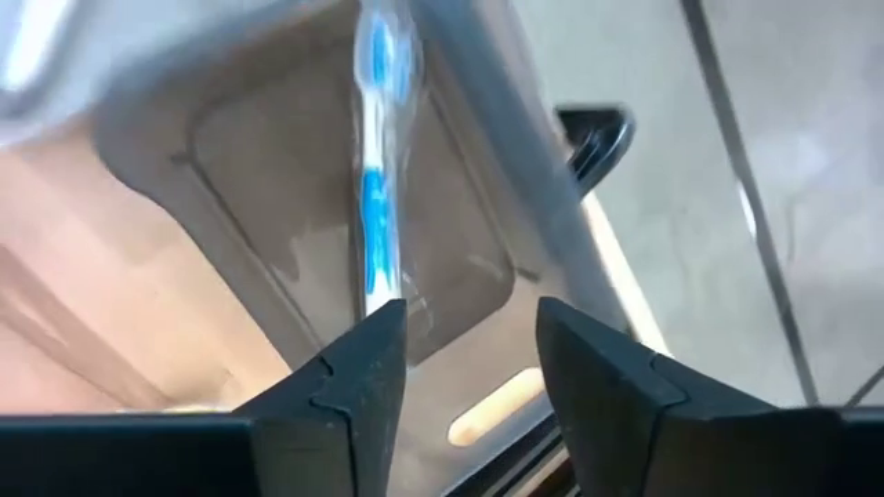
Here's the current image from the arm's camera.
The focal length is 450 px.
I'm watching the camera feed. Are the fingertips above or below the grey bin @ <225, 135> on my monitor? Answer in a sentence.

In the photo, the fingertips are below the grey bin @ <225, 135>.

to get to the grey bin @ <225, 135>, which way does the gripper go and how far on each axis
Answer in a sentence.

Measured from the fingertips in the gripper frame, the grey bin @ <225, 135> lies 0.109 metres left, 0.030 metres up and 0.114 metres forward.

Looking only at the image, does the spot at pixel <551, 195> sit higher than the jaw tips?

Yes.

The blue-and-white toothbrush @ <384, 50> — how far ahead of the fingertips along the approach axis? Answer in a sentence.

The blue-and-white toothbrush @ <384, 50> lies ahead of the gripper tips, along the gripper axis, by 0.112 metres.

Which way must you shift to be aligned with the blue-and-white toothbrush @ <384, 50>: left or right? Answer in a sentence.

Horizontally, the blue-and-white toothbrush @ <384, 50> is offset from the gripper to the left.

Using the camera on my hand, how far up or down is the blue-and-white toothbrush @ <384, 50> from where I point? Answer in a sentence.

The tool-frame vertical offset from the gripper line to the blue-and-white toothbrush @ <384, 50> comes out to 0.066 metres up.

